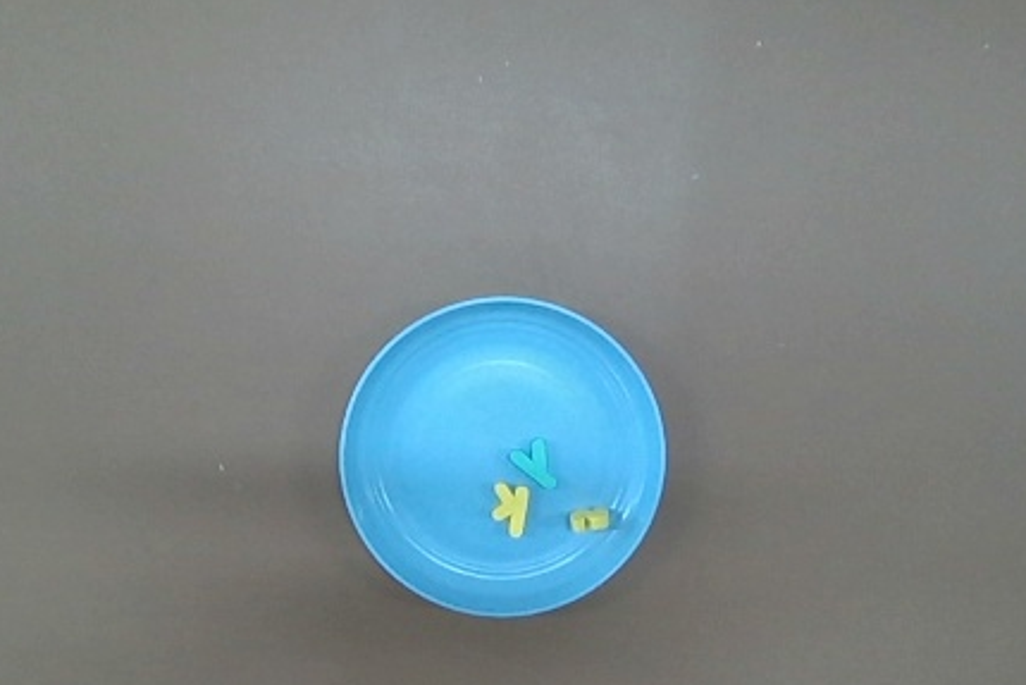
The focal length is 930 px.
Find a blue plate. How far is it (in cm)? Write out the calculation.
Position in the image: (514, 392)
Endpoints: (388, 570), (616, 342)
Apparent size = √((616 − 388)² + (570 − 342)²) = 322 px
Actual size ≈ 19.8 cm
Distance = focal length × actual size ÷ apparent size = 930 × 19.8 ÷ 322 = 57.2 cm
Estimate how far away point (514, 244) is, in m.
0.568
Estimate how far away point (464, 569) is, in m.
0.588
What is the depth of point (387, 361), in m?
0.561
